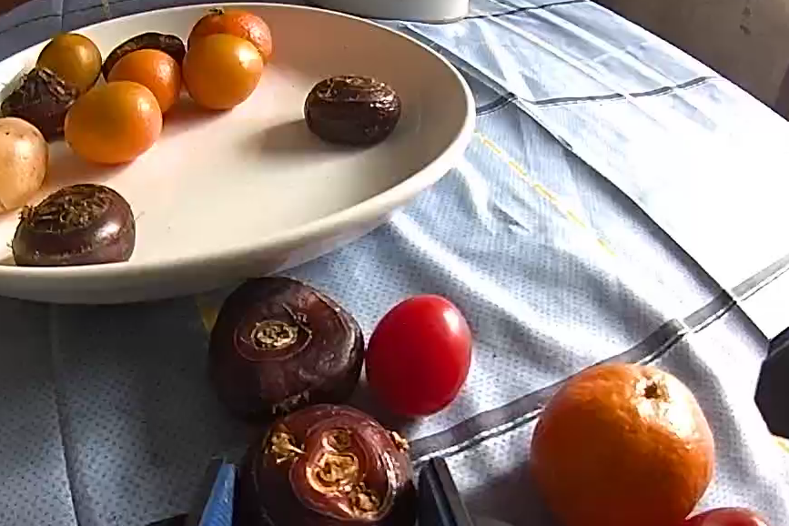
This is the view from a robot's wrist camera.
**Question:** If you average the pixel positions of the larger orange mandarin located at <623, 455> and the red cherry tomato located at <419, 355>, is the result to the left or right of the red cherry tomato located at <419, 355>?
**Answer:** right

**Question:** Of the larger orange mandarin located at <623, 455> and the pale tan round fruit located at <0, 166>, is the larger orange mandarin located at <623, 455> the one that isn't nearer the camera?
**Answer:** no

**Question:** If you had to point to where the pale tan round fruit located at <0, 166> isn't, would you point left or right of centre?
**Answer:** right

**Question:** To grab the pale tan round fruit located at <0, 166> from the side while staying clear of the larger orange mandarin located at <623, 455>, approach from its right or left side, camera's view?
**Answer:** left

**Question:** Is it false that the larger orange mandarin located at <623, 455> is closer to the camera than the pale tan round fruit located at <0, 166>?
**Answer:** no

